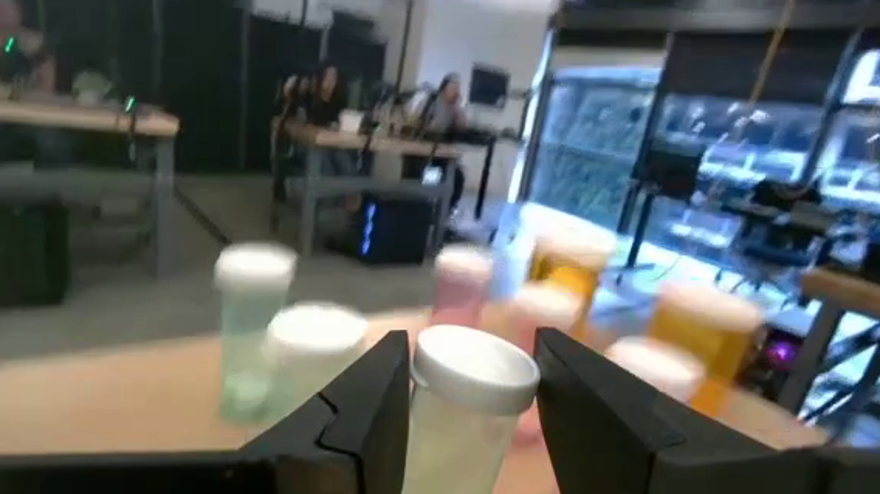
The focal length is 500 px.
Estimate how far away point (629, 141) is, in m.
4.313
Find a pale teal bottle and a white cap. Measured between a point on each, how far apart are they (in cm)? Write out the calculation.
Pale teal bottle: at (254, 267), depth ≈ 17.8 cm
White cap: at (471, 367), depth ≈ 9.3 cm
Offset across the image ≈ 7.1 cm
Depth offset = 17.8 - 9.3 = 8.5 cm
Distance = sqrt(offset across the image^2 + depth offset^2) = sqrt(7.1^2 + 8.5^2) = 11.1 cm
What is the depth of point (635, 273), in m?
3.949
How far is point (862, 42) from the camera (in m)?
3.269
